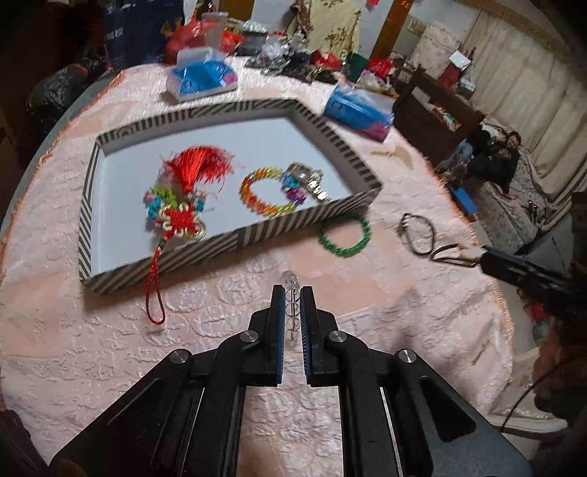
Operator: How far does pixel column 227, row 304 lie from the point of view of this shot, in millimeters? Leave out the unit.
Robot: 181
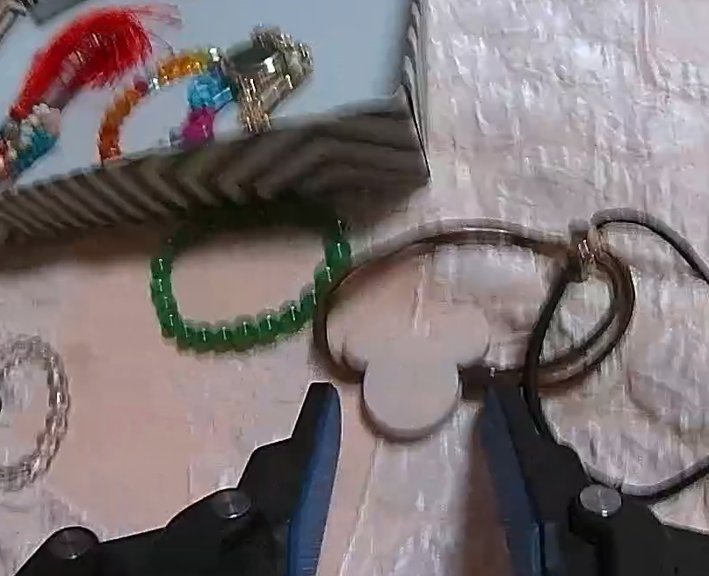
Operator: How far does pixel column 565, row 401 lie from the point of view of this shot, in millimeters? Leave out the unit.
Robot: 118
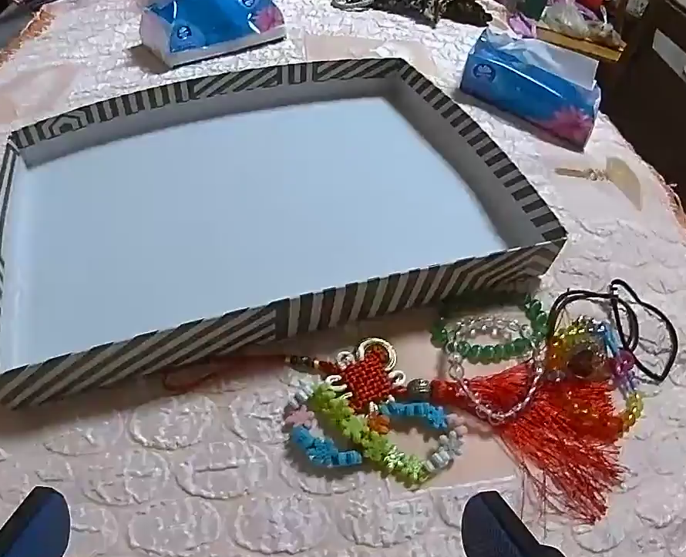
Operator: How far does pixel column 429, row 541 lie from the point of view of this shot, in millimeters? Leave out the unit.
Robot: 185
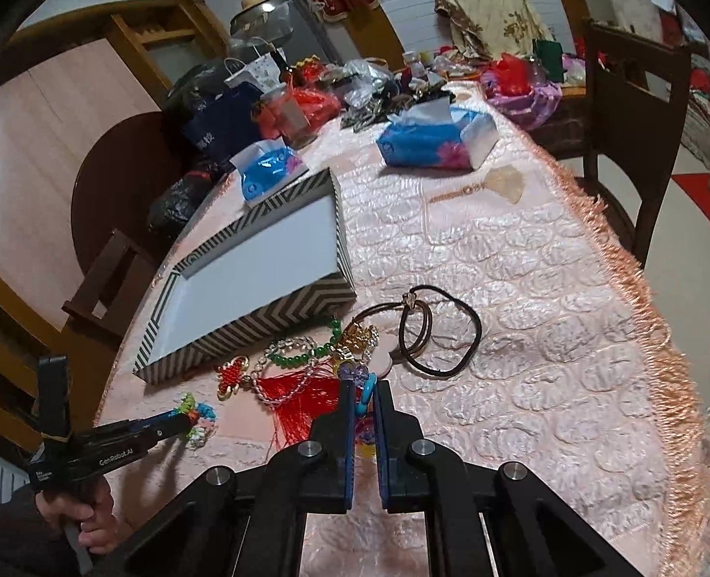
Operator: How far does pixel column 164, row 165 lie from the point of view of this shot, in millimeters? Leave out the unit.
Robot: 1161
